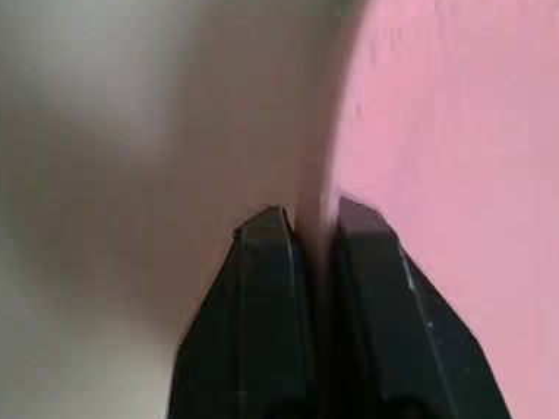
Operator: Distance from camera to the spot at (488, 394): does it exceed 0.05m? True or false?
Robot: True
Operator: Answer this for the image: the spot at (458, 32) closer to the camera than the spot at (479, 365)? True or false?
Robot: False
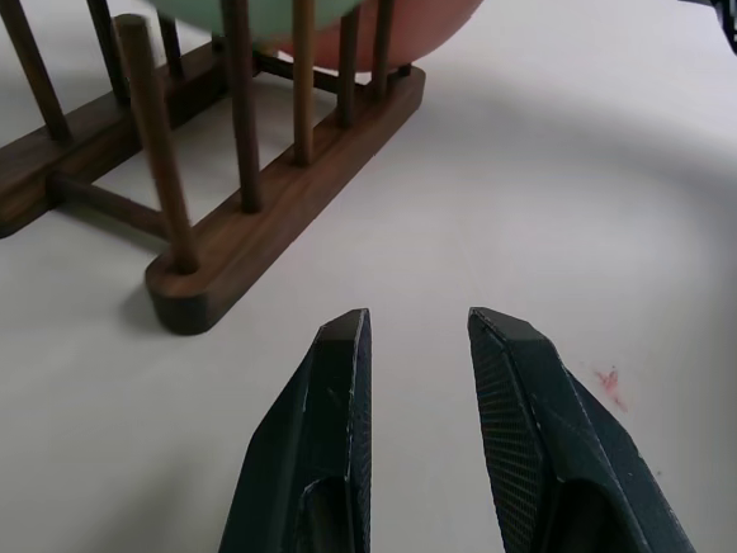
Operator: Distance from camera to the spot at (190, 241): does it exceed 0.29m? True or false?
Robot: False
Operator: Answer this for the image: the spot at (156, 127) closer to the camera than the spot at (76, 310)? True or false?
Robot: True
